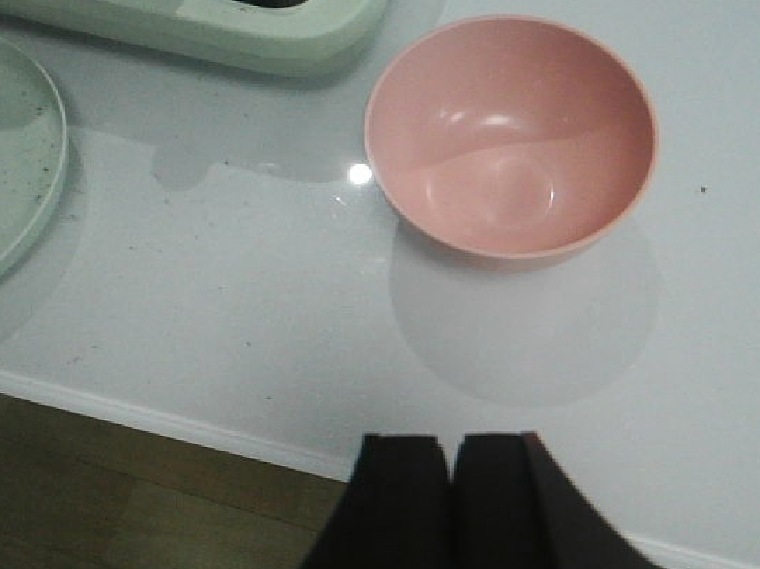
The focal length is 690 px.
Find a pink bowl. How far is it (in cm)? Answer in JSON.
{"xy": [509, 129], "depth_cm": 36.7}
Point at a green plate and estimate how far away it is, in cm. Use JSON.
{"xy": [28, 111], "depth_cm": 38.2}
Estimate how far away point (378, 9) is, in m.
0.364
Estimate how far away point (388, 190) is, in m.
0.316
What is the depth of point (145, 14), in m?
0.349
